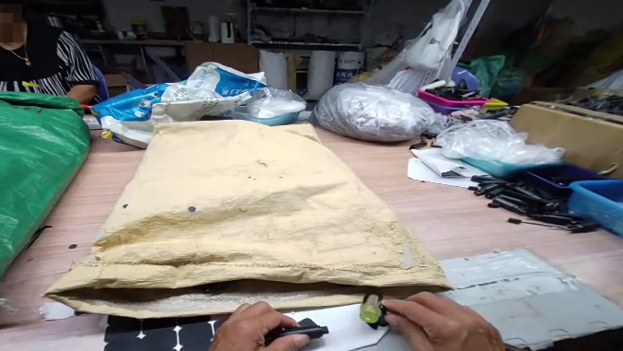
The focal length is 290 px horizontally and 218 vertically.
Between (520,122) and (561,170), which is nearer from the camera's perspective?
(561,170)

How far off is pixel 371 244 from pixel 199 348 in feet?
0.992

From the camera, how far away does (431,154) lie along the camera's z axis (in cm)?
95.2

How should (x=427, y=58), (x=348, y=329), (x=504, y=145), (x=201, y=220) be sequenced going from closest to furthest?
(x=348, y=329), (x=201, y=220), (x=504, y=145), (x=427, y=58)

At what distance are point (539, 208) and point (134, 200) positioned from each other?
0.817 meters

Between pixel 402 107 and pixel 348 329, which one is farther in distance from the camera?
pixel 402 107

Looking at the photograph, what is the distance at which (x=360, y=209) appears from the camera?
503 mm

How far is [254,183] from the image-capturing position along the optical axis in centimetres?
51.5

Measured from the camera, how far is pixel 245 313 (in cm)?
28.8

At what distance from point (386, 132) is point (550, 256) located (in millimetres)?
605

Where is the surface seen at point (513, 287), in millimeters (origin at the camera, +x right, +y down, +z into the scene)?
(299, 225, 445)

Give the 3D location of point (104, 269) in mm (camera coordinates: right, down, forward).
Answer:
(-253, 151, 299)

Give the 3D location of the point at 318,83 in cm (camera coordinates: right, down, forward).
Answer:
(5.2, -154.2, 406.4)

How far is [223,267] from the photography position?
0.358 m

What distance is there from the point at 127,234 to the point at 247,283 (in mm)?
219

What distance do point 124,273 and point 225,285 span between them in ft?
0.429

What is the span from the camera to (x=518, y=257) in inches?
20.62

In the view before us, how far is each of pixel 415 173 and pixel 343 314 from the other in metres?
0.577

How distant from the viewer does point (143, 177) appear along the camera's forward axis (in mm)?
526

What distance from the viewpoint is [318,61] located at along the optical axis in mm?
4019

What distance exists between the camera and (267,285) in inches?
14.54

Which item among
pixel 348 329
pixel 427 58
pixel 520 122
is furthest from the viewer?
pixel 427 58
